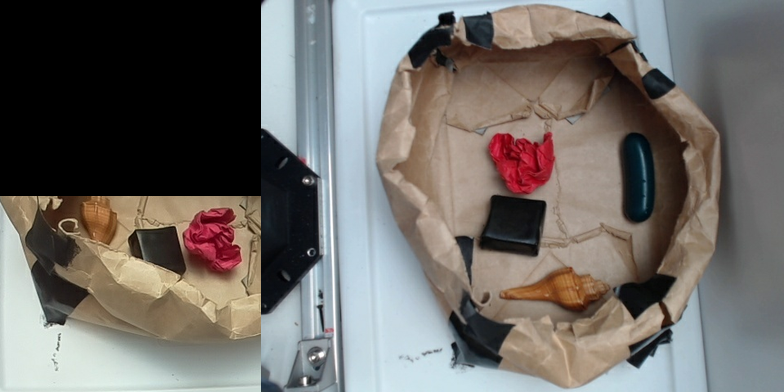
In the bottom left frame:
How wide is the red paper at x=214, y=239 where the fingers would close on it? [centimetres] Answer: 4.4 centimetres.
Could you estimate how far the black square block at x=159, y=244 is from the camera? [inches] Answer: 10.7 inches.
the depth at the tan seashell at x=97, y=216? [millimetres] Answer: 278 millimetres.
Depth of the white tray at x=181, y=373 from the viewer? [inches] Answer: 11.2 inches.
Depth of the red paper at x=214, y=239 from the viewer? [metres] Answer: 0.263 metres.
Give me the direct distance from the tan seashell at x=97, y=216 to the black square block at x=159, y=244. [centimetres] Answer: 6.5 centimetres.
